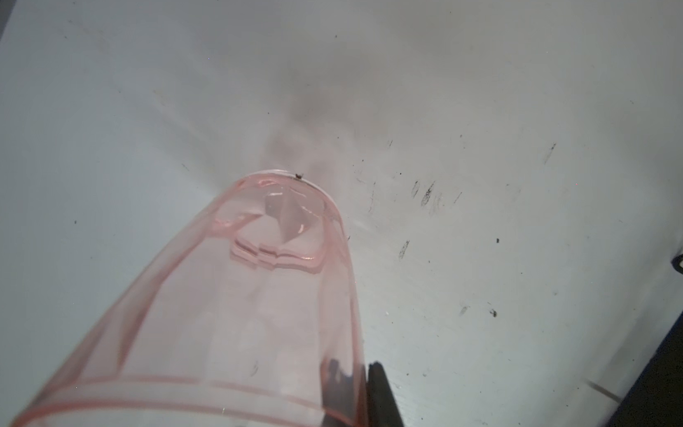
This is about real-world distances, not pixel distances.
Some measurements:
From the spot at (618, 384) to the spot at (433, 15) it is 12.0 inches.
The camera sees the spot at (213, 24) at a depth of 6.2 inches.
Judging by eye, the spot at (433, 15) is 6.4 inches from the camera.
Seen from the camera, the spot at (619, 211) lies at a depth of 7.5 inches.
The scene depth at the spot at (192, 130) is 6.5 inches.
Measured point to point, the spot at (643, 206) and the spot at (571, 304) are 3.3 inches apart.
